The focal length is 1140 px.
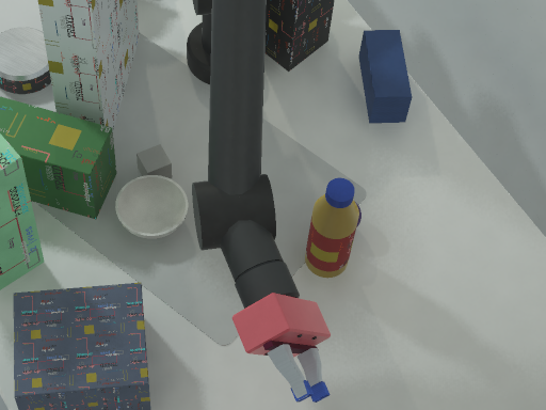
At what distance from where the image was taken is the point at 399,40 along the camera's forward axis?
143.8cm

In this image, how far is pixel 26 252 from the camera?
1256mm

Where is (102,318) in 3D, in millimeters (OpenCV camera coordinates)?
(-174, 116, 1175)

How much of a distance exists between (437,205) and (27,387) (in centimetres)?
53.4

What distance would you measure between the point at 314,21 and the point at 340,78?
0.085 meters

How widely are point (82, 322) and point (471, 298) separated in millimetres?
445

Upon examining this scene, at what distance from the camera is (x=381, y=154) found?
4.618ft

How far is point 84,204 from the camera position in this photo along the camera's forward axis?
1309mm

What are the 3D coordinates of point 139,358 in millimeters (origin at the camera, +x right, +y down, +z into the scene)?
(-135, 154, 1154)

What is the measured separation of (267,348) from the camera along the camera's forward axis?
41.61 inches

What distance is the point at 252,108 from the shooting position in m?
1.120

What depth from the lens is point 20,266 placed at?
4.164ft

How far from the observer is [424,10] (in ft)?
5.311

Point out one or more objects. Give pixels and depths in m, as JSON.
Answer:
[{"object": "box", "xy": [89, 31], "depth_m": 1.198}, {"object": "bottle", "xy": [332, 230], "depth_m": 1.221}, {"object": "bowl", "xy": [151, 206], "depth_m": 1.340}]
